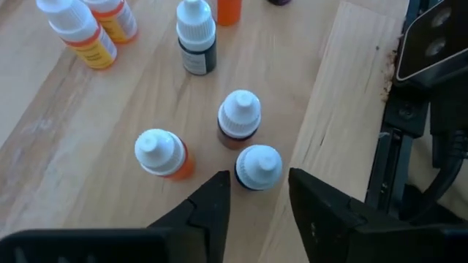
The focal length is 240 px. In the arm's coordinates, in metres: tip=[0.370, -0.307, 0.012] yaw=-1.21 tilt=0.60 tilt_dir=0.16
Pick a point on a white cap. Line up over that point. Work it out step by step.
White cap: pixel (257, 167)
Where the gripper would land: (257, 175)
Offset right in the image ≈ -0.005 m
Offset up in the image ≈ 0.001 m
Image right, in the arm's axes = (cos(yaw), sin(yaw)) = (cos(-1.21), sin(-1.21)) = (0.353, -0.936)
Image up, in the arm's axes = (-sin(yaw), cos(yaw)) = (0.936, 0.353)
Move = offset right * image right + offset up * image up = -0.005 * (0.353, -0.936) + 0.001 * (0.936, 0.353) = (-0.001, 0.005) m
Goal = tip + move = (0.370, -0.307) + (-0.001, 0.005) = (0.369, -0.302) m
Length of the move = sqrt((-0.001)^2 + 0.005^2) = 0.005 m
Already lined up (within 0.02 m)? 0.005 < 0.02, so yes
